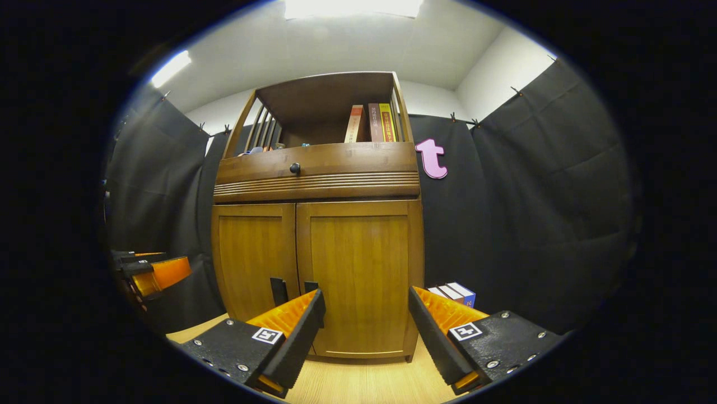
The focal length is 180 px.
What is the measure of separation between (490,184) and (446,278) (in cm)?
70.7

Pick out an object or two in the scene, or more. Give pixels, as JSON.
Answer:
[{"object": "wooden floor", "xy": [364, 381]}]

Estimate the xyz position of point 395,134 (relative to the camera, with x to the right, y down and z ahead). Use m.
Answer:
(0.126, -0.290, 0.584)

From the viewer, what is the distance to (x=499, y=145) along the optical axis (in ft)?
2.710

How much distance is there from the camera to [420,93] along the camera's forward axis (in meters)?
1.525

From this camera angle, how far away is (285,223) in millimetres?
400

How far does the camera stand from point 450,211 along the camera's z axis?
917 mm

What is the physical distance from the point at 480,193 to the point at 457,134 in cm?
48.4

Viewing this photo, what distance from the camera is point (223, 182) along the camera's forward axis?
0.415m

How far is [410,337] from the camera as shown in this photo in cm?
33.9

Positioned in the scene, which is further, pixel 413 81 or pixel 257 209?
pixel 413 81

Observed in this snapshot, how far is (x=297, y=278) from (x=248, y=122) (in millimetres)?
1712

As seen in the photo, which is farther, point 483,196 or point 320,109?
point 483,196

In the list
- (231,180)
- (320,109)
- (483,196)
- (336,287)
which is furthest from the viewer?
(483,196)

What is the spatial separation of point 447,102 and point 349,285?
2134 mm

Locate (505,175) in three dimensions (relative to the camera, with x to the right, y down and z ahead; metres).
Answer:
(0.875, -0.207, 0.800)

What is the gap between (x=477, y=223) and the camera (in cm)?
88.7

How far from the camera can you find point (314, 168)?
0.421 meters
